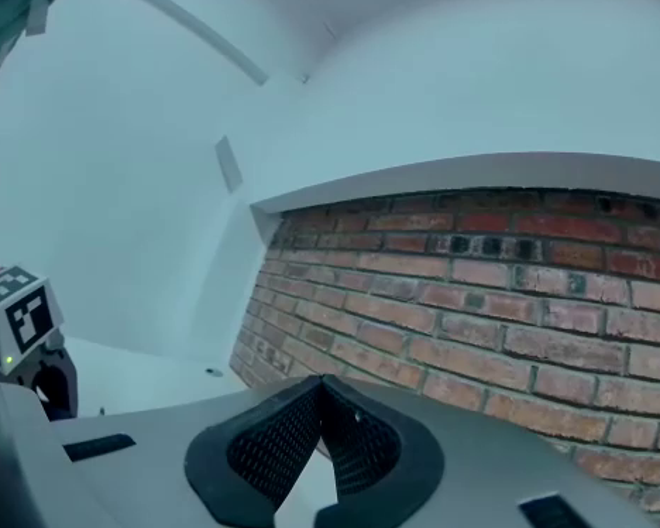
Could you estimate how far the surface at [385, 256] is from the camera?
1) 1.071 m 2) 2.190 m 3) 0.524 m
3)
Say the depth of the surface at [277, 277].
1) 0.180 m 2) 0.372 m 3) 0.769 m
3)
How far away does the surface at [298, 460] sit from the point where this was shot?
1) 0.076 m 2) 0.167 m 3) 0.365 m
1)
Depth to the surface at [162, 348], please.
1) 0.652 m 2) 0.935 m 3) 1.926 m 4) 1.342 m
1)
